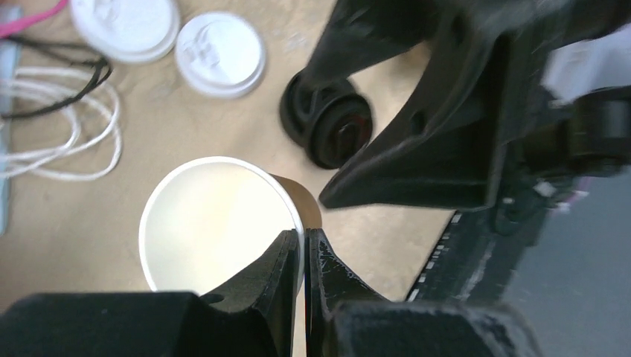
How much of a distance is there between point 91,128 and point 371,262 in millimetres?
324

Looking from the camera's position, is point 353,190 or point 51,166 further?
point 51,166

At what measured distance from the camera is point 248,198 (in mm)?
180

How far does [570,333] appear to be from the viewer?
1.448ft

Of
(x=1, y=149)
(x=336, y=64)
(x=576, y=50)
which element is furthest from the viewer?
(x=576, y=50)

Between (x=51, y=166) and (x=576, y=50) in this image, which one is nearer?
(x=51, y=166)

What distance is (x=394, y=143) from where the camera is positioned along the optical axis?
12.0 cm

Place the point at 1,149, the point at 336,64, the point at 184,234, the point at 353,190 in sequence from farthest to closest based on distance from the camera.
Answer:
the point at 1,149 > the point at 336,64 > the point at 184,234 > the point at 353,190

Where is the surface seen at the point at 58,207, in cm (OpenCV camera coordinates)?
(-24.2, 2.4, 29.2)

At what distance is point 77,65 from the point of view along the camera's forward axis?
0.993ft

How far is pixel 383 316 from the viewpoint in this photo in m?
0.032

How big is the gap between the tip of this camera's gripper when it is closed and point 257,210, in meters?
0.044

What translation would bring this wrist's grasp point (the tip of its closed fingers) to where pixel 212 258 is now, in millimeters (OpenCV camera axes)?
(-54, 19, 34)

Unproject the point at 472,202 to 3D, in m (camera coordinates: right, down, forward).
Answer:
(0.069, 0.010, 0.144)

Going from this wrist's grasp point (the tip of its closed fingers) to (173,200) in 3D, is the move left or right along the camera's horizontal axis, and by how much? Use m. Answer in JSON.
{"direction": "left", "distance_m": 0.068}

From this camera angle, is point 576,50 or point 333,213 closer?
point 333,213

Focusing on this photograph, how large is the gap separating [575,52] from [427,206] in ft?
1.725

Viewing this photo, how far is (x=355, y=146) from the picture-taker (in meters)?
0.341

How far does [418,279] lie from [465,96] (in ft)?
1.126

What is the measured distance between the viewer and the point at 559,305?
17.30 inches

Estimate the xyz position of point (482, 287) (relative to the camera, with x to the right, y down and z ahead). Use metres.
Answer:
(0.208, 0.135, 0.406)

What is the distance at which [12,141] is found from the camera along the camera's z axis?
284 millimetres

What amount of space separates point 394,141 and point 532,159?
38.0 cm

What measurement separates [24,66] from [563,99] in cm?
66.6

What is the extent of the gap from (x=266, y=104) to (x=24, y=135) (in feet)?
0.735

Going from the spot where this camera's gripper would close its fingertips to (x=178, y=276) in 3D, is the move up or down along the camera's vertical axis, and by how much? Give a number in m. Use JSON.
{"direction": "down", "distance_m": 0.026}

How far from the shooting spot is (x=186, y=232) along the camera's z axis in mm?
174
